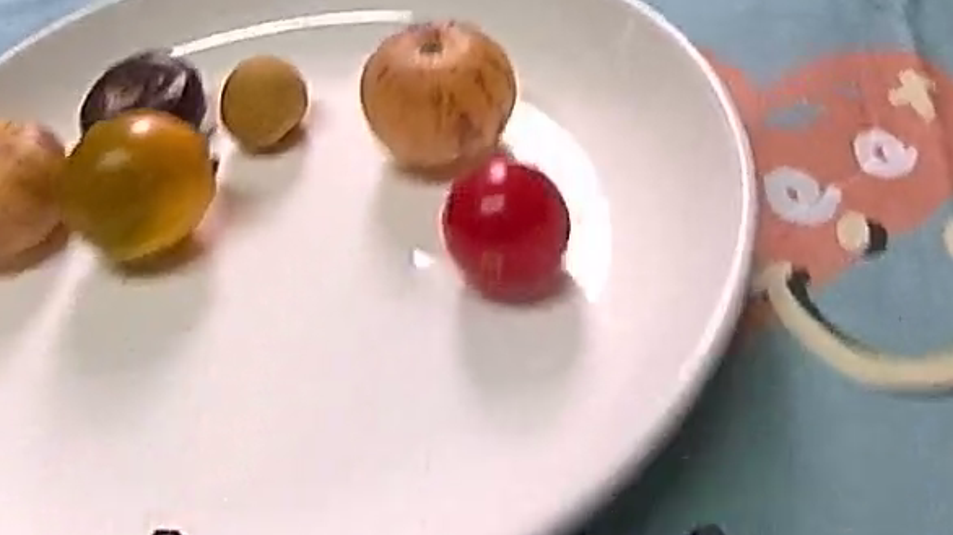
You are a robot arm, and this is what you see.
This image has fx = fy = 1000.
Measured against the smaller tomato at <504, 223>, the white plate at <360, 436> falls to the left in the image.
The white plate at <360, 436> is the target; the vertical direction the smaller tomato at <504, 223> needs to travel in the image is down.
